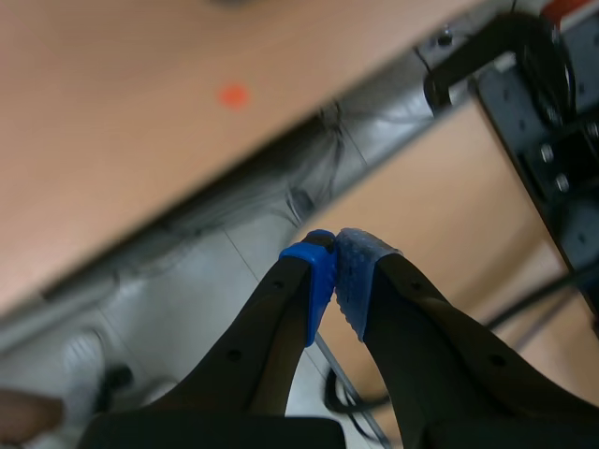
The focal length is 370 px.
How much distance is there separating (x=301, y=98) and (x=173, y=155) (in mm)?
131

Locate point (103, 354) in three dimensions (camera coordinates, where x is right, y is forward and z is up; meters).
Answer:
(-0.603, 1.104, -0.373)

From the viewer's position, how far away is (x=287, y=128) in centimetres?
35.4

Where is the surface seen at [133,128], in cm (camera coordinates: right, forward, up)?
(-15.7, 33.9, 9.6)

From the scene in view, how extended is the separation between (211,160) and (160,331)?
908 millimetres

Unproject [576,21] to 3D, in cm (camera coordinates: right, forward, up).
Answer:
(25.2, 33.6, 19.4)

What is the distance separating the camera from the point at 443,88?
1.395ft

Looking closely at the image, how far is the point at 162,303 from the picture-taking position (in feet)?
3.592

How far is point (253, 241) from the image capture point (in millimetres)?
1076

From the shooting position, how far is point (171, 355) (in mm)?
1111

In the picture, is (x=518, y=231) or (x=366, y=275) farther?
(x=518, y=231)

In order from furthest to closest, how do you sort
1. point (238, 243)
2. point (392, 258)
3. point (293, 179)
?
point (238, 243) > point (293, 179) > point (392, 258)

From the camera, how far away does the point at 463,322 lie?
0.252 ft

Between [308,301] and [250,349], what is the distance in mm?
38

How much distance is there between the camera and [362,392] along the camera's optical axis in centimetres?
35.9

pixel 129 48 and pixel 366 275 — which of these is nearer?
pixel 366 275

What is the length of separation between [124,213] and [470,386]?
0.350m

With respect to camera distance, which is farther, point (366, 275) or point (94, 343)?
point (94, 343)

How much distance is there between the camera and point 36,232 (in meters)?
0.343

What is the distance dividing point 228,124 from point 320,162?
581mm

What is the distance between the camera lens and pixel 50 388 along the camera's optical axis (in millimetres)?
1100

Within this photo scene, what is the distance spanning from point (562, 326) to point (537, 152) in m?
0.174

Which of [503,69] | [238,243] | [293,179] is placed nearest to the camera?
[503,69]
